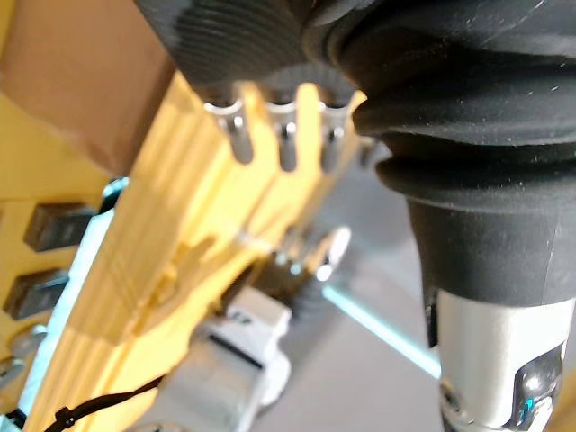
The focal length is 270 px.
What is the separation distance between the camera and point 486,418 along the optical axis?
87mm

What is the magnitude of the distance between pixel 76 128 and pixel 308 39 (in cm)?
46.8

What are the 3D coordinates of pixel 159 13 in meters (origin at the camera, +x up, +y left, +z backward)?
(0.052, 0.034, -0.068)

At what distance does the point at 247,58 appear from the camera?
8.2 cm

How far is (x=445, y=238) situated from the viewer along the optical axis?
0.221 feet

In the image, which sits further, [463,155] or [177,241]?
[177,241]

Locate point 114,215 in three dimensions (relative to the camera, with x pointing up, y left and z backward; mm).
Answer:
(6, 126, -187)

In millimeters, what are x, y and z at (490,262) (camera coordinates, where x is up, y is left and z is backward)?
(-9, -44, -63)

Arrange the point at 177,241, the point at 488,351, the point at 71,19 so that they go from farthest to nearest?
the point at 71,19 → the point at 177,241 → the point at 488,351

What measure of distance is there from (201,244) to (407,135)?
0.182m

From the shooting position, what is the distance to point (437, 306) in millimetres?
87

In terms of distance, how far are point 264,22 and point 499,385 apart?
11.9cm

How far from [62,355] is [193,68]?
0.849ft

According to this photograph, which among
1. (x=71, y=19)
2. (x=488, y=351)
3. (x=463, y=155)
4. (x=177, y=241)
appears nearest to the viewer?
(x=463, y=155)

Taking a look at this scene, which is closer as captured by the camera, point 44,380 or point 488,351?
point 488,351

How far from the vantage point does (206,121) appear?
164 millimetres

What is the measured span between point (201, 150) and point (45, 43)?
0.427 meters

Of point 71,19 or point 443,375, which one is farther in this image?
point 71,19

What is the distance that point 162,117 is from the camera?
0.560 feet

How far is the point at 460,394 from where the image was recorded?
0.092 meters

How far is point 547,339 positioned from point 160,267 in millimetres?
195

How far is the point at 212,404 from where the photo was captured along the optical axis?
191mm

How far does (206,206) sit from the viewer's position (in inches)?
7.27
